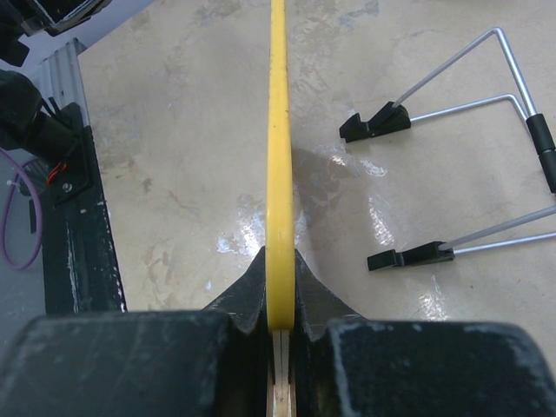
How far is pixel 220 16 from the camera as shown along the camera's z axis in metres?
0.560

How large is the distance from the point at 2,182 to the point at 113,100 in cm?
23.7

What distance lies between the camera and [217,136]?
458 millimetres

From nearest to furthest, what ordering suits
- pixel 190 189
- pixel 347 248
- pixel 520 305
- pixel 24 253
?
pixel 520 305 → pixel 347 248 → pixel 190 189 → pixel 24 253

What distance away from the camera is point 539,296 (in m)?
0.272

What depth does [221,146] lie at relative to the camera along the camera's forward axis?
0.449 meters

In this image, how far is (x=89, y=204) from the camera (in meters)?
0.490

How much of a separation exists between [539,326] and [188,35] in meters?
0.614

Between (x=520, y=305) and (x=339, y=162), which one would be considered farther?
(x=339, y=162)

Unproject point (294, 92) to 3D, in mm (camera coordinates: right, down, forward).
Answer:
(13, -157, 442)

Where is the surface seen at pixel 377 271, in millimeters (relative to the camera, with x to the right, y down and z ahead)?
(87, 54, 323)

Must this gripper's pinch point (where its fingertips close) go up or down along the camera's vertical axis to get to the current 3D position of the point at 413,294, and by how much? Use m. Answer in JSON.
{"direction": "down", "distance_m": 0.054}

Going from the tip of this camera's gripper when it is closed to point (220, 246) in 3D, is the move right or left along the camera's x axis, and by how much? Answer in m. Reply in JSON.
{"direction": "left", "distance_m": 0.073}

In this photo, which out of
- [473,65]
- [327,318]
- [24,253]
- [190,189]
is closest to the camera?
[327,318]

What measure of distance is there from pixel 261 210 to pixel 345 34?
0.264m

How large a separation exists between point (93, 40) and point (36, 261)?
480 millimetres

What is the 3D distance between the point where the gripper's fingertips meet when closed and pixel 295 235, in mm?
216

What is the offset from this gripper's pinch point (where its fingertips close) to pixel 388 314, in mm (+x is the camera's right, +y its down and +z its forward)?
(95, 72, 156)

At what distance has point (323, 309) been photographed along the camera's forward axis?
0.278ft

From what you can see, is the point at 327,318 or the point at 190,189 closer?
the point at 327,318

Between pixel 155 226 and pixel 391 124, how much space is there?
0.309 m

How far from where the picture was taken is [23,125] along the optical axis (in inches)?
17.57

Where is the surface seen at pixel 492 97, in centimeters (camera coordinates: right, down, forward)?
(21.3, -11.9, 34.7)

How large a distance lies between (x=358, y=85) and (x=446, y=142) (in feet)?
0.427

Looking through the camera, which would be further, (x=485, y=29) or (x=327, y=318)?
(x=485, y=29)

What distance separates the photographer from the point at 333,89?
1.385ft

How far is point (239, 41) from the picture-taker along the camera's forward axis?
0.518m
